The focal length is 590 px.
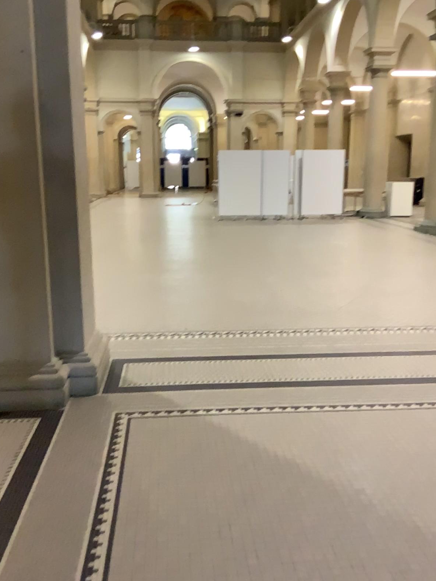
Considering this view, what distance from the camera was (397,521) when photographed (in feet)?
8.30

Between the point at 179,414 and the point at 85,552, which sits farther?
the point at 179,414

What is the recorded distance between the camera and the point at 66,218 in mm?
3768

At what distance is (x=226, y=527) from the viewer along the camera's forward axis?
248 cm

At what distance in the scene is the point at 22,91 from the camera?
135 inches

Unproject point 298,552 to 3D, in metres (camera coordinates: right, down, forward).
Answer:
(0.32, 1.03, 2.32)

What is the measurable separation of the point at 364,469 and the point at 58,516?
149cm

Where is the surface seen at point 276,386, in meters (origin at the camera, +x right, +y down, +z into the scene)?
(0.41, 0.67, 4.09)

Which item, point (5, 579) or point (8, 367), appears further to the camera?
point (8, 367)

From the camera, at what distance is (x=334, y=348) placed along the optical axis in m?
4.84

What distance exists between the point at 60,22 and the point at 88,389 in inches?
91.7

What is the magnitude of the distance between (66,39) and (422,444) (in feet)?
10.4

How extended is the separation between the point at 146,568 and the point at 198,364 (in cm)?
230

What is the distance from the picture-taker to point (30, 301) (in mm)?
3686

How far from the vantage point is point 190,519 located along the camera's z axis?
2.54m

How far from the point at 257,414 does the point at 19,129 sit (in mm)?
2233

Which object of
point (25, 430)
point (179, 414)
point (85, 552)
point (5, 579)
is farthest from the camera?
point (179, 414)

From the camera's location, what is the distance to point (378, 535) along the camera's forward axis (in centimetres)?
243

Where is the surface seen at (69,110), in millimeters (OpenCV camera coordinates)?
(-931, -1124, 3645)

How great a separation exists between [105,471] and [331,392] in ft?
5.61

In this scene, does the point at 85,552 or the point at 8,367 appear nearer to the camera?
the point at 85,552

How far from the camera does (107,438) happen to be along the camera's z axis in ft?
10.8

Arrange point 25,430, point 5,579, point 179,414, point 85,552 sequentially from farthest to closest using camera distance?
point 179,414 > point 25,430 > point 85,552 > point 5,579
